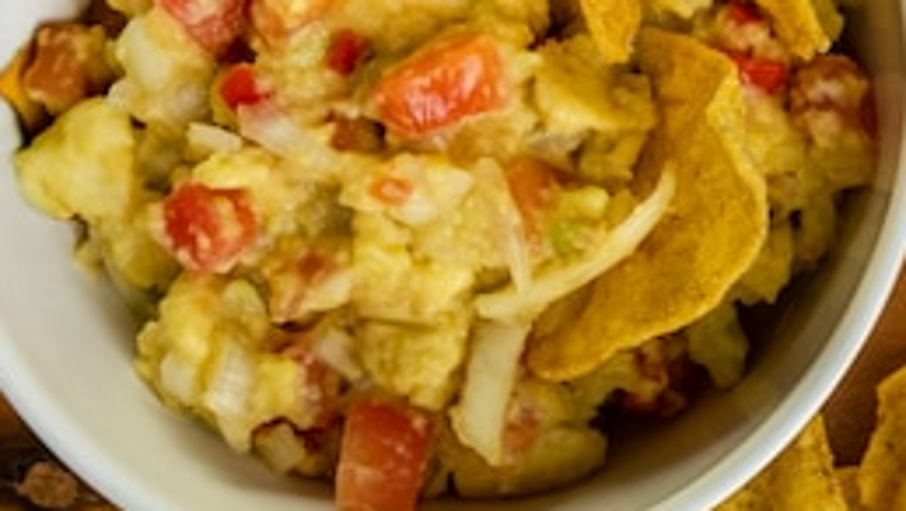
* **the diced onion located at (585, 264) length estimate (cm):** 3.6
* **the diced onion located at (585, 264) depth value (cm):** 48.9
